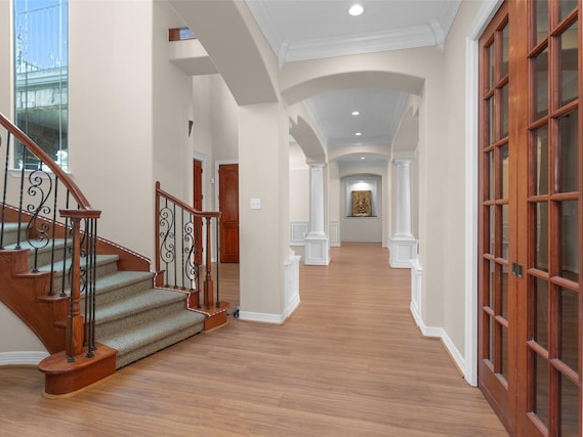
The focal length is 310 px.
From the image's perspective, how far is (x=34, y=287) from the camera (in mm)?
2303

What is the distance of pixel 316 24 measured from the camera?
9.44 feet

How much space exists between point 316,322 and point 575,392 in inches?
93.7

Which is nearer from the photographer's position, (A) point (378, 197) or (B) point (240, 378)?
(B) point (240, 378)

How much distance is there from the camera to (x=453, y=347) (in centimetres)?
254

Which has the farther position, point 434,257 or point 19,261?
point 434,257

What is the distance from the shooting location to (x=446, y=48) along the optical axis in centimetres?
284

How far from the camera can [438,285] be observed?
2.98m

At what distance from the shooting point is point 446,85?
2.82 meters

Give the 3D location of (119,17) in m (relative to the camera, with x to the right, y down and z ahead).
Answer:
(-2.04, -2.38, 3.58)

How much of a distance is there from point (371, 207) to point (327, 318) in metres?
9.37

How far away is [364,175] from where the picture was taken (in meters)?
12.4

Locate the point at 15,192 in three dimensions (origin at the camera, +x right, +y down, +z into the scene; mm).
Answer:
(-3015, -280, 3271)

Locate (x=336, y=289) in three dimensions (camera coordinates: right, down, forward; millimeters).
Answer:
(712, 1123, 4883)

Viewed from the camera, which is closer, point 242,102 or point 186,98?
point 242,102

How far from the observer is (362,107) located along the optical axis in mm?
5342

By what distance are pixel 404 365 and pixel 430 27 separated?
2.98m

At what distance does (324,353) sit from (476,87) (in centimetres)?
234

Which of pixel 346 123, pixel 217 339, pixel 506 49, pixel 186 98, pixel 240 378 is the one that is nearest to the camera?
pixel 506 49

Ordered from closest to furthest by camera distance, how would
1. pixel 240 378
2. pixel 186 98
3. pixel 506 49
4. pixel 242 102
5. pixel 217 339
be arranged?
pixel 506 49
pixel 240 378
pixel 217 339
pixel 242 102
pixel 186 98

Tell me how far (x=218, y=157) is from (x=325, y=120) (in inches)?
107

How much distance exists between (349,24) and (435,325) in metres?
3.00

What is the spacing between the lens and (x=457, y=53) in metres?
2.50
